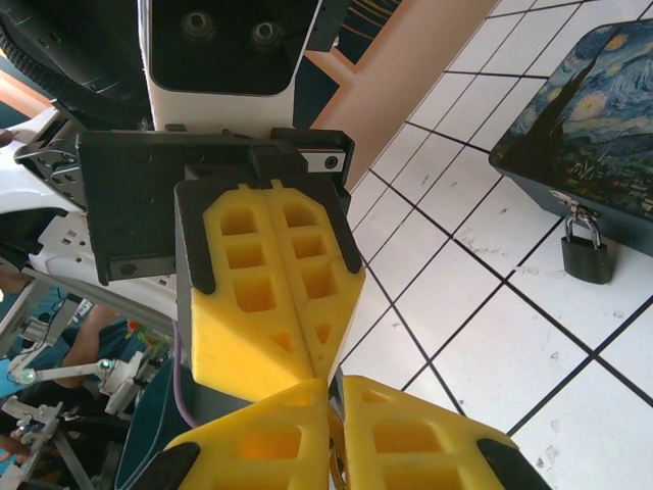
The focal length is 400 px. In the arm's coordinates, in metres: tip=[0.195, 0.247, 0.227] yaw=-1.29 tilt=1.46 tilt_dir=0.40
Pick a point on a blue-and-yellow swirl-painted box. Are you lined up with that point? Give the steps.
Blue-and-yellow swirl-painted box: pixel (588, 112)
Spot straight below the gripper: below the image
Error right in the image ≈ 0.113 m
Error up in the image ≈ 0.216 m
Image right, in the arm's axes = (cos(yaw), sin(yaw)) = (cos(-1.29), sin(-1.29)) = (0.277, -0.961)
Image up, in the arm's axes = (-sin(yaw), cos(yaw)) = (0.961, 0.277)
Move = error right × image right + error up × image up = 0.113 × (0.277, -0.961) + 0.216 × (0.961, 0.277) = (0.239, -0.049) m
Goal = tip + move = (0.195, 0.247) + (0.239, -0.049) = (0.434, 0.198) m
Distance to move = √(0.239² + (-0.049)²) = 0.244 m
Lined up (within 0.02 m)? 0.244 ≥ 0.02, so no
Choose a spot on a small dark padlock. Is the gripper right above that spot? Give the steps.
Small dark padlock: pixel (588, 248)
Spot straight below the gripper: below the image
Error right in the image ≈ 0.058 m
Error up in the image ≈ 0.164 m
Image right, in the arm's axes = (cos(yaw), sin(yaw)) = (cos(-1.29), sin(-1.29)) = (0.277, -0.961)
Image up, in the arm's axes = (-sin(yaw), cos(yaw)) = (0.961, 0.277)
Move = error right × image right + error up × image up = 0.058 × (0.277, -0.961) + 0.164 × (0.961, 0.277) = (0.174, -0.010) m
Goal = tip + move = (0.195, 0.247) + (0.174, -0.010) = (0.369, 0.237) m
Distance to move = √(0.174² + (-0.010)²) = 0.174 m
Lined up (within 0.02 m)? 0.174 ≥ 0.02, so no
